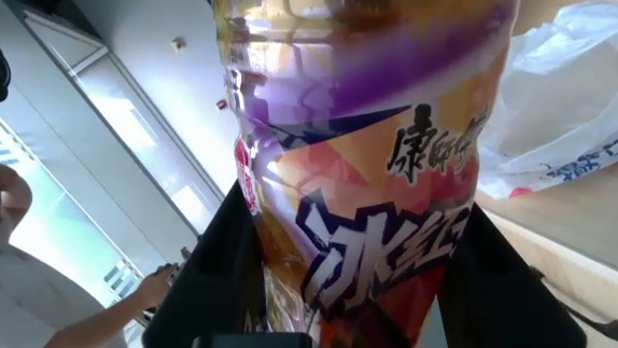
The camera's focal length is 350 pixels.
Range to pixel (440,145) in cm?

6.7

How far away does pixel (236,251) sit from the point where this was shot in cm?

8.6

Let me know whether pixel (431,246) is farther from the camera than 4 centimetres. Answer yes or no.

Yes.

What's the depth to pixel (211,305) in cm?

7.2

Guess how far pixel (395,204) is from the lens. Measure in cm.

7.0

